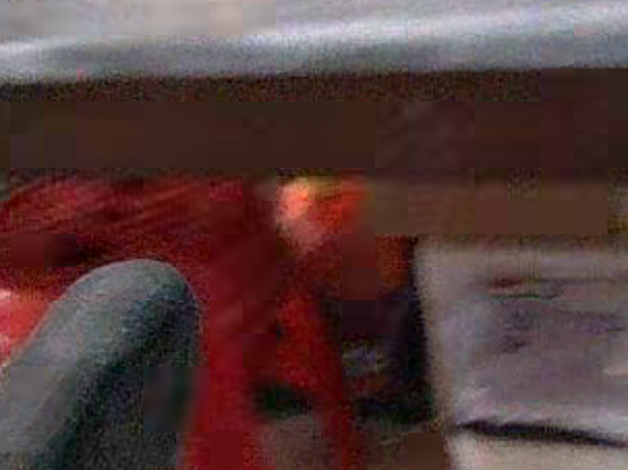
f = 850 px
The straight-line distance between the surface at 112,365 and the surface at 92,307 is 1.1 cm.
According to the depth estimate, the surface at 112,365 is 7.8 cm from the camera.
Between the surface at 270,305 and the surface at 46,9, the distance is 37.8 cm.
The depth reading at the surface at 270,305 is 81.3 cm.
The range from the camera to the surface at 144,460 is 8.6 cm.
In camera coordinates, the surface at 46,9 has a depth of 51.0 cm.
